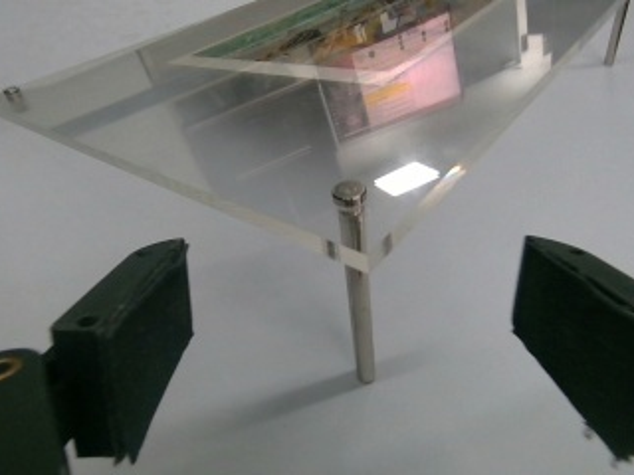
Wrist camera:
### I wonder if the spot at pixel (34, 56) is further away from the camera than the spot at pixel (290, 295). Yes or no?
Yes

### Depth-wise, the spot at pixel (321, 440) or the spot at pixel (619, 137): which comes first?
spot at pixel (321, 440)

### Taking the spot at pixel (199, 404) as the closer one, how much farther is the spot at pixel (440, 299)? Use mm. Number only.
32

### If I drew a straight line from the spot at pixel (34, 56) to the spot at pixel (619, 137), how long would it be? Use mm. Number only.
359

